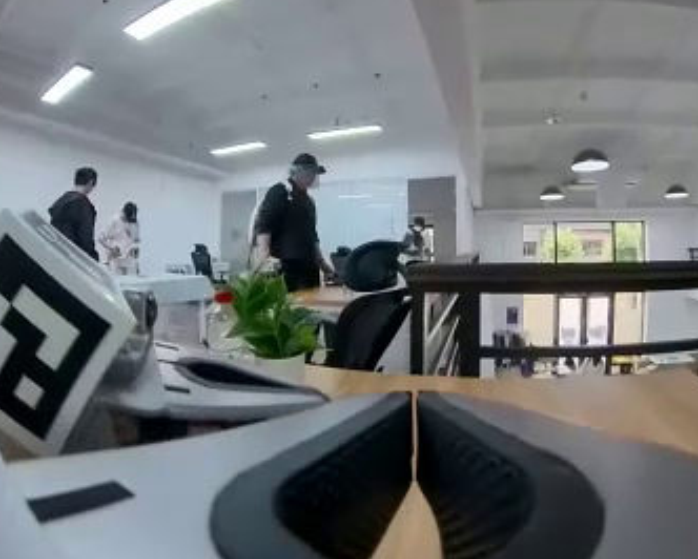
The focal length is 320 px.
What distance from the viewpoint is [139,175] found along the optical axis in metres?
5.82

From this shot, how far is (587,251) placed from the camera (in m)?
5.80

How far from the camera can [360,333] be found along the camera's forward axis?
38.67 inches

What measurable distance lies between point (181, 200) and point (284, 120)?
281.9 cm

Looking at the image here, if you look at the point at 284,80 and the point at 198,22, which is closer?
the point at 198,22

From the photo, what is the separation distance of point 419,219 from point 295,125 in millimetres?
3310

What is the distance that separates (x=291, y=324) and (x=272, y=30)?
420.8 centimetres

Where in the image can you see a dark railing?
(682, 265)

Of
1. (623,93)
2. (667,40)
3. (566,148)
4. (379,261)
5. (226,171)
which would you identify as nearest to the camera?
(379,261)

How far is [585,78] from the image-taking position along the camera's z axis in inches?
127.34

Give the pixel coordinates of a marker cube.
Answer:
[34,328]

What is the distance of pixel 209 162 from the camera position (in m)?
6.67

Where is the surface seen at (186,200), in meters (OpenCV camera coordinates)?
(-3.619, -1.640, 6.673)

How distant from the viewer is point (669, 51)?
2.19 meters

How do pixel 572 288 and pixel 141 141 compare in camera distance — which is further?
pixel 141 141

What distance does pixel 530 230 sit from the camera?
20.651 feet

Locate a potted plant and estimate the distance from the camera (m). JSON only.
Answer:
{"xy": [274, 320], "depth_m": 0.635}

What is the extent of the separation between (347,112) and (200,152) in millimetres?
3385

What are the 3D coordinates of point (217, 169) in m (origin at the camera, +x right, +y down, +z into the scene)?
(-3.023, -2.403, 6.828)

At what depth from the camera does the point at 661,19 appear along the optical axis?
1791mm
